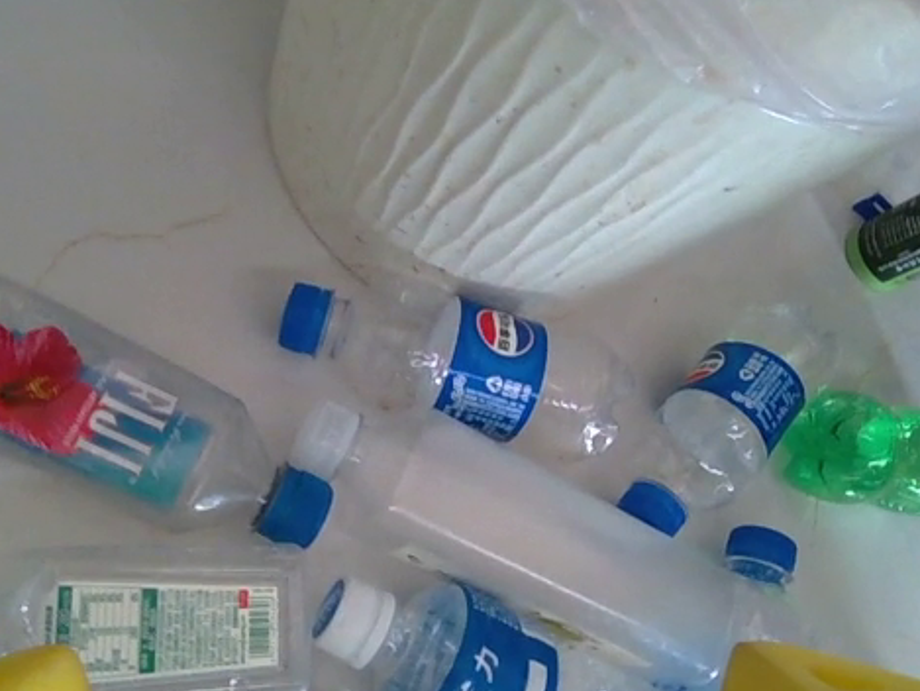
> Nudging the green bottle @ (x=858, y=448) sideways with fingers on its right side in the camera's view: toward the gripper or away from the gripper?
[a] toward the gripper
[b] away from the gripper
[a] toward the gripper
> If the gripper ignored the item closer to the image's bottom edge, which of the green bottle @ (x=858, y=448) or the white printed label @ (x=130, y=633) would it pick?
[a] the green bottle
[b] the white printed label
[a] the green bottle
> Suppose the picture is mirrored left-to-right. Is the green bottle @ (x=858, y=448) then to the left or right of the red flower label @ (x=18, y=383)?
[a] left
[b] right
[a] left
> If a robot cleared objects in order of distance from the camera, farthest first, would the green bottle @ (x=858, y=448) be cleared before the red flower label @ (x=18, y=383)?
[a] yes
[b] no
[a] yes
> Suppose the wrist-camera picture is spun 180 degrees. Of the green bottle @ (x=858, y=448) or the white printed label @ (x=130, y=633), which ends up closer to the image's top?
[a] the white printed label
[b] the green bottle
[a] the white printed label
